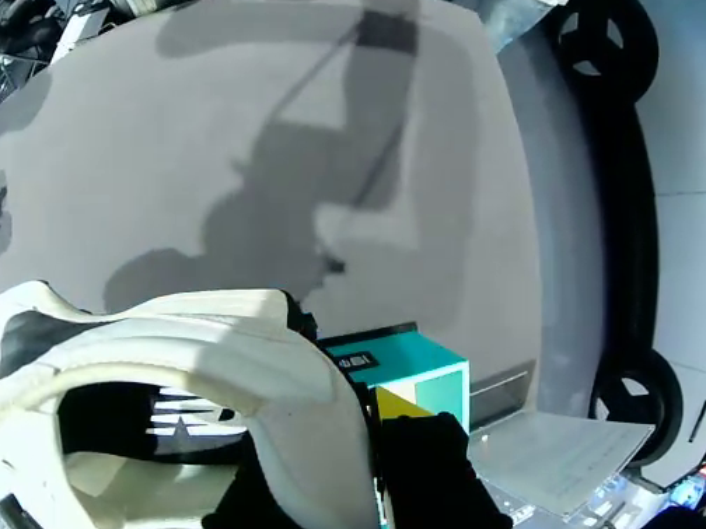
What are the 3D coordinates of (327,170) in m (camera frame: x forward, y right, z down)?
(0.379, -0.035, -0.125)

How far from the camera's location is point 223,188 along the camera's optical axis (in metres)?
0.350

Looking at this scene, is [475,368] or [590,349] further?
[590,349]

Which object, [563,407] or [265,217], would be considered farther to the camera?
[563,407]

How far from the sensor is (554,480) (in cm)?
21.2

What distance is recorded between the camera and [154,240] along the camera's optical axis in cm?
33.1

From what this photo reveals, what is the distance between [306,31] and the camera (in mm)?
361

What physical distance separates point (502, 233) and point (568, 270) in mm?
1465

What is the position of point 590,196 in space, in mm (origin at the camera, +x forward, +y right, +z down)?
(1485, 1581, -487)

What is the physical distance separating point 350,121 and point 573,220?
173.9cm

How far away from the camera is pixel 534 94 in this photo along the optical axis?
4.588 ft

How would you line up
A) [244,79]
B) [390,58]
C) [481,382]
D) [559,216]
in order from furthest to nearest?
[559,216], [481,382], [390,58], [244,79]

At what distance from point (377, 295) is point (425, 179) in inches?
7.11

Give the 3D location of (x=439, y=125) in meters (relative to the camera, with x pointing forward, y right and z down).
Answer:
(0.413, 0.131, -0.219)

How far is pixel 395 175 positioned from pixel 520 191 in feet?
0.786

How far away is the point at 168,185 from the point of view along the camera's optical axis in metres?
0.333

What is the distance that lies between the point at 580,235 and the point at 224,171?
6.418ft

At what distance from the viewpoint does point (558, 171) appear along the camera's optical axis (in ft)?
4.690

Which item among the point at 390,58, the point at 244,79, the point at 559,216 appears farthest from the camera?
the point at 559,216

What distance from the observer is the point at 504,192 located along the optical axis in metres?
0.444

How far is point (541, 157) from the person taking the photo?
4.613 ft

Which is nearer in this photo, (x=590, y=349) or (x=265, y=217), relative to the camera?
(x=265, y=217)

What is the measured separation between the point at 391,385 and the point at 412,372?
1.04 inches
